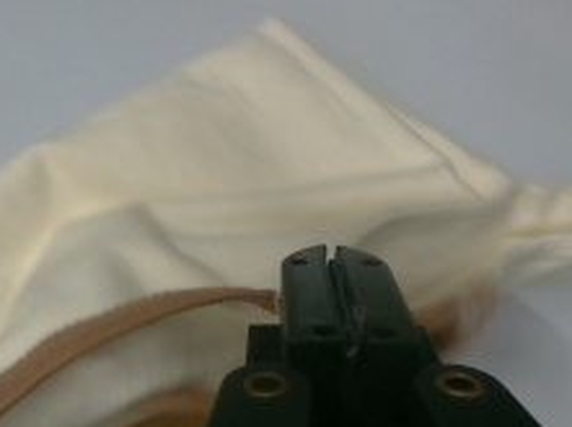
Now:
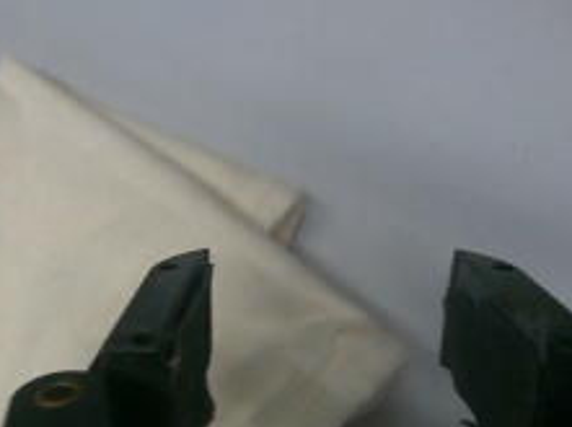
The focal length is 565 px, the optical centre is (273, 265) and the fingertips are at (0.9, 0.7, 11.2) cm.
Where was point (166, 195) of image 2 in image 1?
[393, 137]
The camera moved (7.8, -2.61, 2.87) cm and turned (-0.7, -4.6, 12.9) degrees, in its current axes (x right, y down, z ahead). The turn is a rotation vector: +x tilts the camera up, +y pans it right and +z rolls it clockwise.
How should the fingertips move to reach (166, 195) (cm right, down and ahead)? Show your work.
Same point in image 1: (393, 137)
Lens distortion: small
With the camera's turn undone = (393, 137) rotated by (0.7, 4.6, -12.9) degrees = (408, 98)
Parallax in x = 408 - 166 = 242 px
Pixels from centre = 408 - 273 = 135 px
Depth = (focal length * move right - pixels from centre * move ahead) / parallax = (565 * 7.8 - 135 * 2.87) / 242 = (4407 - 387.45) / 242 = 4019.55 / 242 = 16.6 cm
Right of the camera = (x - centre x) * depth / focal length = (166 - 273) * 16.6 / 565 = -3.1 cm
Down from the camera = (y - centre y) * depth / focal length = (195 - 265) * 16.6 / 565 = -2.1 cm
From the fingertips = (right, down, depth) - fingertips = (-3.1, -2.1, 16.6) - (0.9, 0.7, 11.2) = (-4.0, -2.8, 5.4) cm
Between the fingers? no
